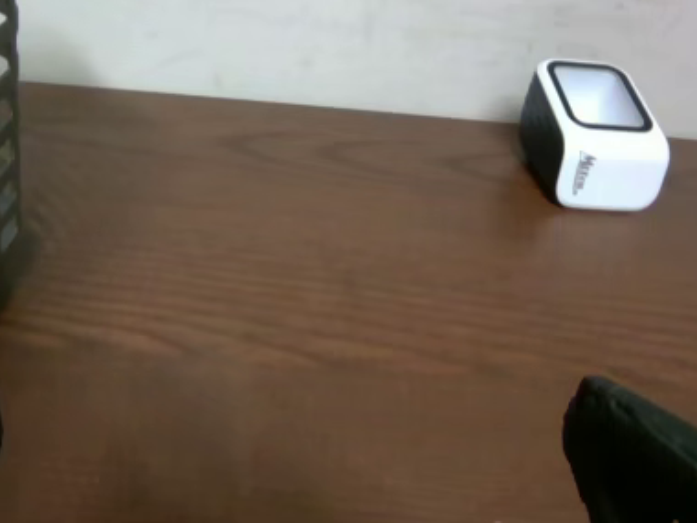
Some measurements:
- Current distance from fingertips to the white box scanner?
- roughly 0.445 metres
